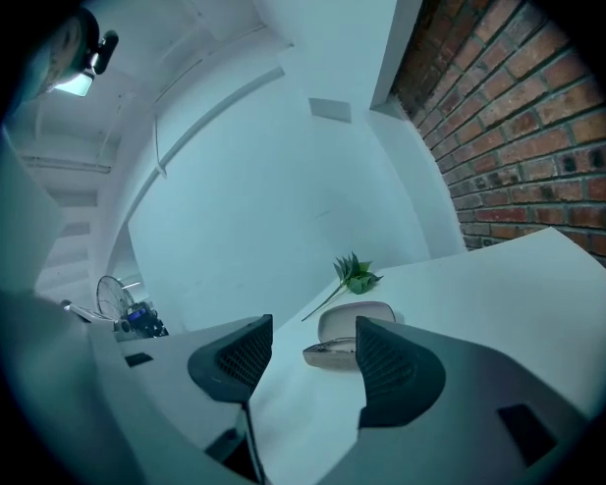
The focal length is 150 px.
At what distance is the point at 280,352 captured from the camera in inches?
13.23

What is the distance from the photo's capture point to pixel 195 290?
1001 mm

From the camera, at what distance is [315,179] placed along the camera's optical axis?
0.74 metres

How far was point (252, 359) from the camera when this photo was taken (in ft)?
0.22

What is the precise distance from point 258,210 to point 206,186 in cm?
45.5

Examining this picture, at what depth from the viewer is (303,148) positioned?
736mm

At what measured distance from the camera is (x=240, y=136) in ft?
2.63

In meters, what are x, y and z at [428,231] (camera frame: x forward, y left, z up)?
(0.533, -0.555, 0.051)

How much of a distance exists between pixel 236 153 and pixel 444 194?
3.792 ft

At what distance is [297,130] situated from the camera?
0.73 m

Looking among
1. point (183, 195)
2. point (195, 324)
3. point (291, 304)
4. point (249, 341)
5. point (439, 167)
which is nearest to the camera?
point (249, 341)

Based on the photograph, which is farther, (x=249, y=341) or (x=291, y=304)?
(x=291, y=304)

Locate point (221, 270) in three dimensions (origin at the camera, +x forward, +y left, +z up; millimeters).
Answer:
(922, 547, -186)

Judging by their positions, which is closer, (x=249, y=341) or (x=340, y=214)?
(x=249, y=341)

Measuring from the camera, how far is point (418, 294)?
0.940 ft

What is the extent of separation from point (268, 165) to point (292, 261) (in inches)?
22.16

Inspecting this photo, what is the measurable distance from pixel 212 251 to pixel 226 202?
34.2 cm

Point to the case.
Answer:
(349, 339)
